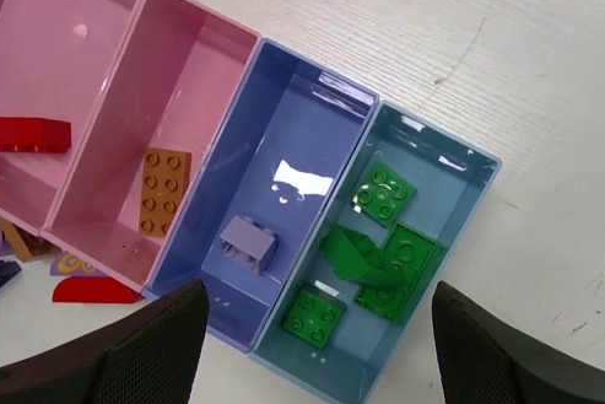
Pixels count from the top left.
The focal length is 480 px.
> From the tips of the fingers, how far forward along the approach axis is the blue bin @ column 452, row 174? Use cm. Just the number.
15.8
> The pink bin @ column 39, row 9: still ahead of the fingertips after they advance 12 cm in the direction they face?
Yes
> Is the blue bin @ column 452, row 174 left or right of the robot hand?
right
